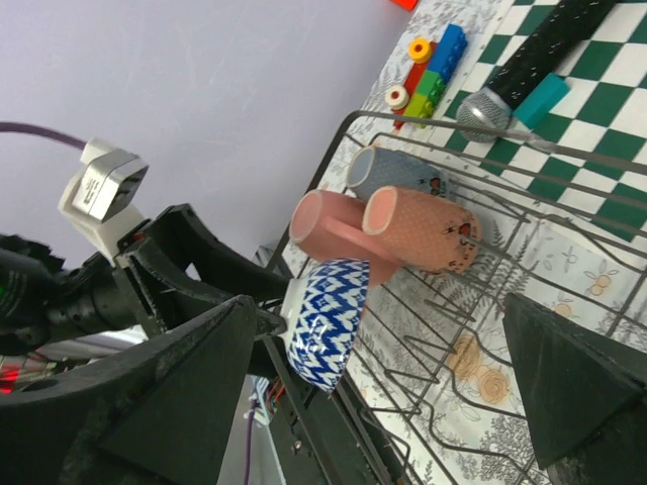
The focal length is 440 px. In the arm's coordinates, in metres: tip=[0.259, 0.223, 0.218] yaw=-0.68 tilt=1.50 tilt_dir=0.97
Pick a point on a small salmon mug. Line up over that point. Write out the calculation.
Small salmon mug: pixel (417, 222)
Spot straight below the gripper: (645, 402)
Gap right in the picture ≈ -0.092 m
Gap up in the picture ≈ 0.143 m
Picture right, in the arm's axes = (cos(yaw), sin(yaw)) = (cos(-0.68), sin(-0.68)) = (0.778, -0.629)
Picture up, in the arm's axes = (-sin(yaw), cos(yaw)) = (0.629, 0.778)
Move = gap right × picture right + gap up × picture up = -0.092 × (0.778, -0.629) + 0.143 × (0.629, 0.778) = (0.018, 0.169) m
Goal = tip + move = (0.259, 0.223) + (0.018, 0.169) = (0.277, 0.392) m
Length of the move = √(0.018² + 0.169²) = 0.170 m
Already lined up (within 0.02 m)? 0.170 ≥ 0.02, so no
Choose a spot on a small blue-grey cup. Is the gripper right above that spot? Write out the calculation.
Small blue-grey cup: pixel (384, 167)
Spot straight below the gripper: (645, 402)
Gap right in the picture ≈ -0.117 m
Gap up in the picture ≈ 0.215 m
Picture right, in the arm's axes = (cos(yaw), sin(yaw)) = (cos(-0.68), sin(-0.68)) = (0.778, -0.629)
Picture up, in the arm's axes = (-sin(yaw), cos(yaw)) = (0.629, 0.778)
Move = gap right × picture right + gap up × picture up = -0.117 × (0.778, -0.629) + 0.215 × (0.629, 0.778) = (0.044, 0.241) m
Goal = tip + move = (0.259, 0.223) + (0.044, 0.241) = (0.303, 0.464) m
Length of the move = √(0.044² + 0.241²) = 0.245 m
Lined up (within 0.02 m)? 0.245 ≥ 0.02, so no
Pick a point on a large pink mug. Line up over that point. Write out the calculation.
Large pink mug: pixel (325, 231)
Spot straight below the gripper: (645, 402)
Gap right in the picture ≈ -0.187 m
Gap up in the picture ≈ 0.174 m
Picture right, in the arm's axes = (cos(yaw), sin(yaw)) = (cos(-0.68), sin(-0.68)) = (0.778, -0.629)
Picture up, in the arm's axes = (-sin(yaw), cos(yaw)) = (0.629, 0.778)
Move = gap right × picture right + gap up × picture up = -0.187 × (0.778, -0.629) + 0.174 × (0.629, 0.778) = (-0.036, 0.253) m
Goal = tip + move = (0.259, 0.223) + (-0.036, 0.253) = (0.223, 0.476) m
Length of the move = √((-0.036)² + 0.253²) = 0.256 m
Already lined up (within 0.02 m)? 0.256 ≥ 0.02, so no
